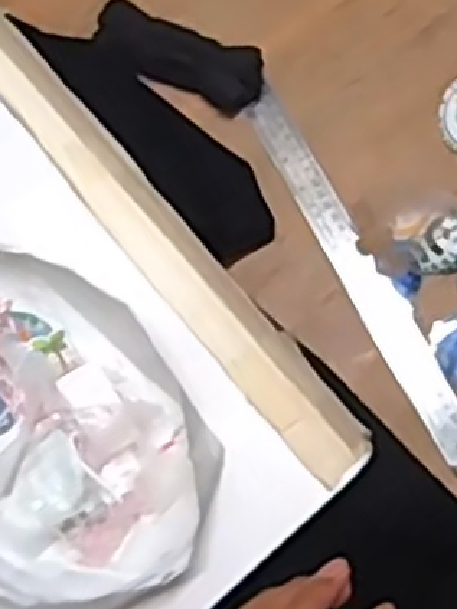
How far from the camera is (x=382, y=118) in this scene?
751 millimetres

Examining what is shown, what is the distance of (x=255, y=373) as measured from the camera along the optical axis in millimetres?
566

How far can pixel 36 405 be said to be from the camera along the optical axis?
55.9 centimetres

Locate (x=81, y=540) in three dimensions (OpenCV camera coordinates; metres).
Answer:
(-0.075, 0.122, 0.550)

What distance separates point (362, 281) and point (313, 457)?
210mm

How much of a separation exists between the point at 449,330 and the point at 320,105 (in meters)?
0.193

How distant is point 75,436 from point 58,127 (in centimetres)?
17.9

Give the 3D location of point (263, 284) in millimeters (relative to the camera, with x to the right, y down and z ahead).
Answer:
(26, -15, 743)

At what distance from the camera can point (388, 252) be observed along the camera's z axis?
0.732 metres

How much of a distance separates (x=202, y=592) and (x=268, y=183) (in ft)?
1.051

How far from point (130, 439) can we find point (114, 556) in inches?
2.34

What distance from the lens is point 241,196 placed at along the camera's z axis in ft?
2.467

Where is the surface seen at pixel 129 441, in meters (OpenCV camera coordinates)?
(-0.052, 0.072, 0.556)

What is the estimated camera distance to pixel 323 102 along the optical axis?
75.2 cm

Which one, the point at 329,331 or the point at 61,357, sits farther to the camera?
the point at 329,331

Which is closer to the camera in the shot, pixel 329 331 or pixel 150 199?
pixel 150 199

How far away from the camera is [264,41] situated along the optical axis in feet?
2.476

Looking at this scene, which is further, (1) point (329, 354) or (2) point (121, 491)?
(1) point (329, 354)

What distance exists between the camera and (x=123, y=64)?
2.491 ft

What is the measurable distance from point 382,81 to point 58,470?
0.382 metres

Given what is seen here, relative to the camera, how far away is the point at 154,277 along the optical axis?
0.579m
